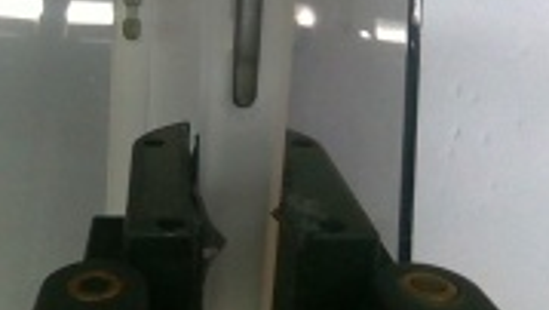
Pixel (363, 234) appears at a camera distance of 0.077 m.
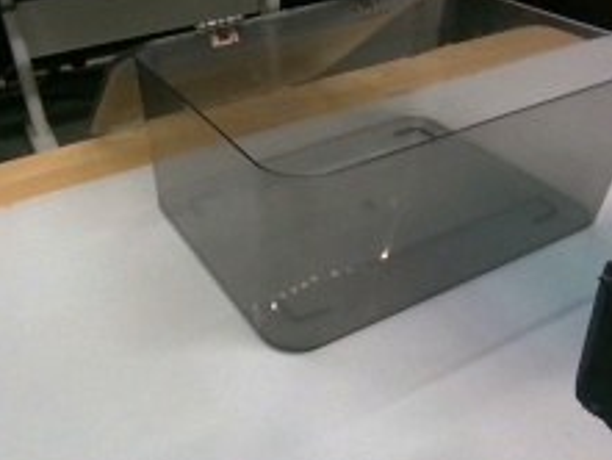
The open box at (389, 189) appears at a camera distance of 0.255 m.
